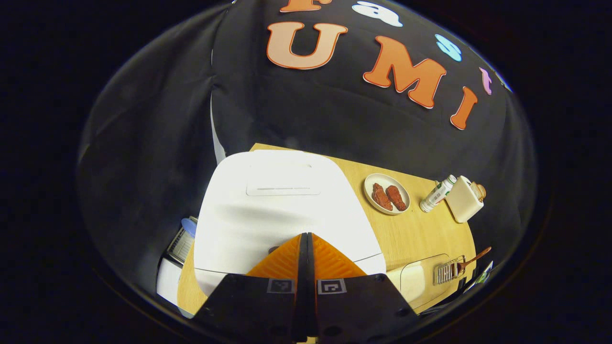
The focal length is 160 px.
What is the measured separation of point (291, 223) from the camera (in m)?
0.176

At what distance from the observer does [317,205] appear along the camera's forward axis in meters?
0.204

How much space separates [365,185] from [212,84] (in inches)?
33.91

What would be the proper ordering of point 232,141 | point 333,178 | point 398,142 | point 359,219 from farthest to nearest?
1. point 232,141
2. point 398,142
3. point 333,178
4. point 359,219

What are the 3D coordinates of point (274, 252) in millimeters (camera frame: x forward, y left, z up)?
(110, 26, -77)

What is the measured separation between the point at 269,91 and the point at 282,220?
2.018ft

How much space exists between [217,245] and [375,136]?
2.293 ft

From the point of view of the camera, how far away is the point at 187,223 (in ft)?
2.078

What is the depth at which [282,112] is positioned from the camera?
629 millimetres

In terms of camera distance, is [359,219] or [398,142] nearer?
[359,219]

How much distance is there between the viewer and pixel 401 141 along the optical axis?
606mm

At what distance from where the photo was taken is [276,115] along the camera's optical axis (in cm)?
64.6

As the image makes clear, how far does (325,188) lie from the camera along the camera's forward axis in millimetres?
230

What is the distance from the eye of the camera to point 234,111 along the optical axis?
25.75 inches

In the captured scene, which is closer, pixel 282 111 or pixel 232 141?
pixel 282 111

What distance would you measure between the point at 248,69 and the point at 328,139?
1.758 feet

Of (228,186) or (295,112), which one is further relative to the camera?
(295,112)

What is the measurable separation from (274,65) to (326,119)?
1.166 ft

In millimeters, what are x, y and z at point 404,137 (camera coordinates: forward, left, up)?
(588, -460, 180)

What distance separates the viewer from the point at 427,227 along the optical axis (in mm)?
390

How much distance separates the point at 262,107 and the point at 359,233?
67.8 cm

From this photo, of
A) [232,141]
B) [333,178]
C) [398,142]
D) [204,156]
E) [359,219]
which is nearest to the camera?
[359,219]

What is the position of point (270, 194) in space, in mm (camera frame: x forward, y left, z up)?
(206, 50, -36)
